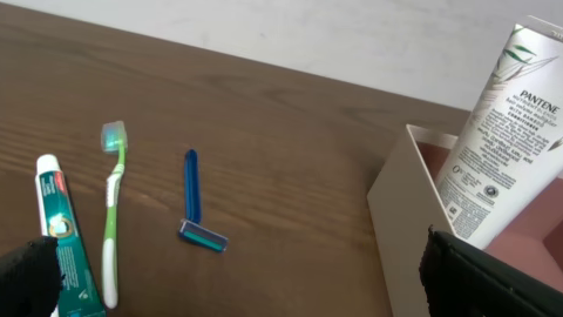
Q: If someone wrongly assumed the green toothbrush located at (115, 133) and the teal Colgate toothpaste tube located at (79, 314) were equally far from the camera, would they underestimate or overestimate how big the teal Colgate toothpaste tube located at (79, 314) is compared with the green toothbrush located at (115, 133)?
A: Overestimate.
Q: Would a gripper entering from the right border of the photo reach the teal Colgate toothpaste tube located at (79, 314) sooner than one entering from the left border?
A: No.
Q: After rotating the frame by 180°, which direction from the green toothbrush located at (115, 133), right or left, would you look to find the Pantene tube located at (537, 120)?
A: Left.
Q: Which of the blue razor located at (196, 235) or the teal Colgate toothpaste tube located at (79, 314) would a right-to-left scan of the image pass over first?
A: The blue razor.
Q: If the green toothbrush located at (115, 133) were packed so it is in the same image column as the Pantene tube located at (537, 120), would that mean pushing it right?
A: Yes.
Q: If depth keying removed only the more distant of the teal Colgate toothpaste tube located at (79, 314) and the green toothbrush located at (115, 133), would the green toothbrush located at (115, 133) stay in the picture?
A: No.
